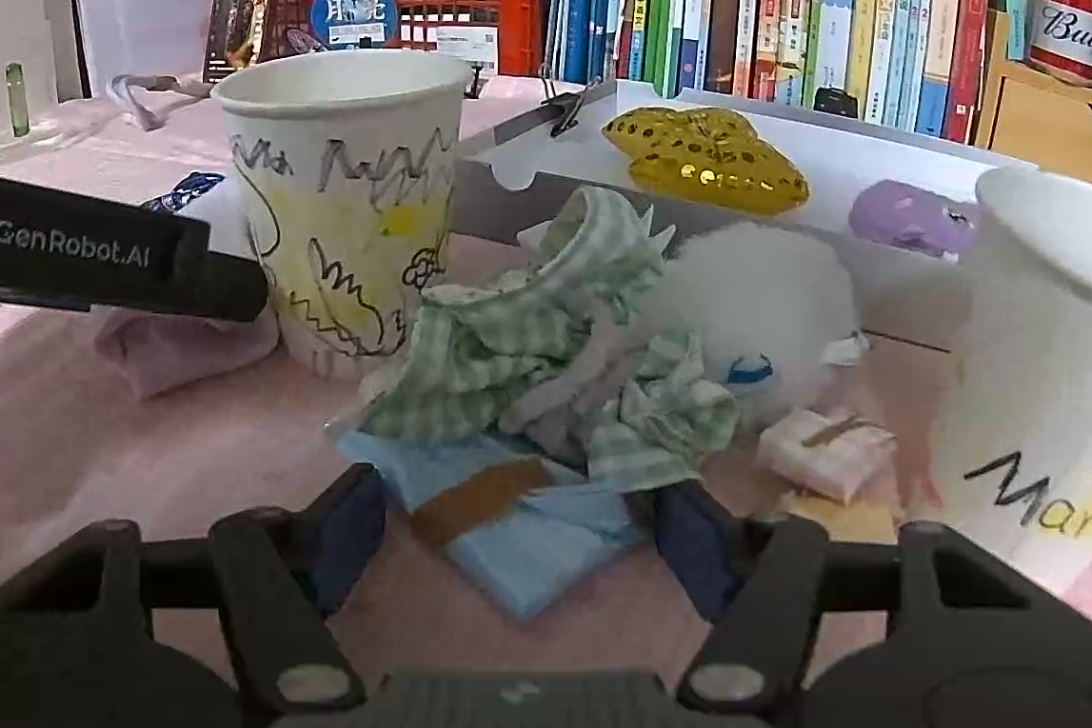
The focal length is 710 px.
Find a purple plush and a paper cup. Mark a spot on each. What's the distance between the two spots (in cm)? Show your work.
Purple plush: pixel (899, 216), depth: about 26.7 cm
Paper cup: pixel (343, 143), depth: about 17.4 cm
Difference across the image: about 20.3 cm
Depth difference = 26.7 - 17.4 = 9.3 cm
Total distance = sqrt(difference across the image^2 + depth difference^2) = sqrt(20.3^2 + 9.3^2) = 22.3 cm
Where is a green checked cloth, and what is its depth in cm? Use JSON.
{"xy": [481, 344], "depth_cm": 15.6}
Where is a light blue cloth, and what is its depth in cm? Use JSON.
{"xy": [565, 529], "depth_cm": 15.1}
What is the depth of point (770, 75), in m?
0.558
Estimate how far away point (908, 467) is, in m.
0.161
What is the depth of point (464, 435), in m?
0.164
